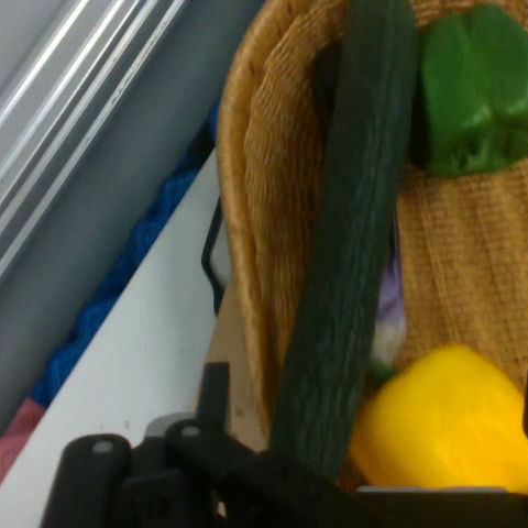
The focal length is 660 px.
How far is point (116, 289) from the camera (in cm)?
69.0
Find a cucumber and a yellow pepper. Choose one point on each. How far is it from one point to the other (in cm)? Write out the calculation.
Cucumber: at (320, 391), depth ≈ 26.3 cm
Yellow pepper: at (442, 426), depth ≈ 28.7 cm
Difference across the image ≈ 5.8 cm
Depth difference = 28.7 - 26.3 = 2.4 cm
Straight-line distance = √(difference across the image² + depth difference²) = √(5.8² + 2.4²) = 6.3 cm
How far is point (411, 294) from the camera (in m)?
0.372
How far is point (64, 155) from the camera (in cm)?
58.1
